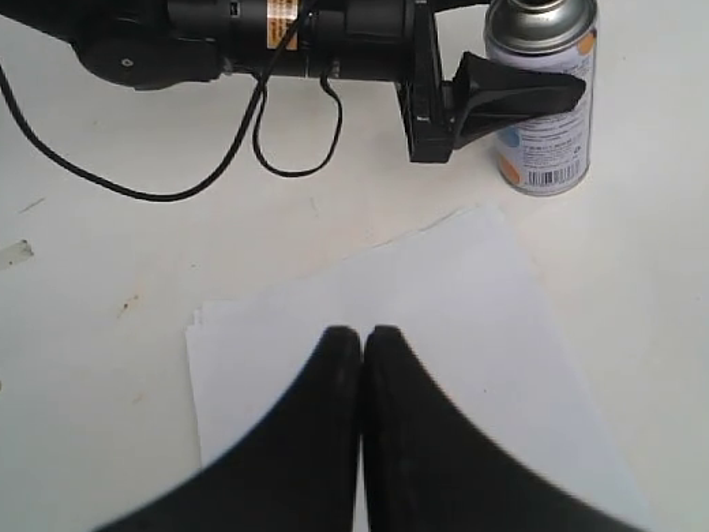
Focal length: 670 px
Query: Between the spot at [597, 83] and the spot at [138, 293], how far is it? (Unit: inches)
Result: Close to 14 in.
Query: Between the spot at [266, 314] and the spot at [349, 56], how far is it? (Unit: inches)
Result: Close to 7 in.
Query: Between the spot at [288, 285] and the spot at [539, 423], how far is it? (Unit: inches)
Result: Close to 7 in.
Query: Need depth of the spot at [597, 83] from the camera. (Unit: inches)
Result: Maybe 19 in.
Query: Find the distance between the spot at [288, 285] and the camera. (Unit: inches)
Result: About 18 in.
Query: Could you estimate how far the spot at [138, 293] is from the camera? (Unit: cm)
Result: Somewhere near 49 cm.
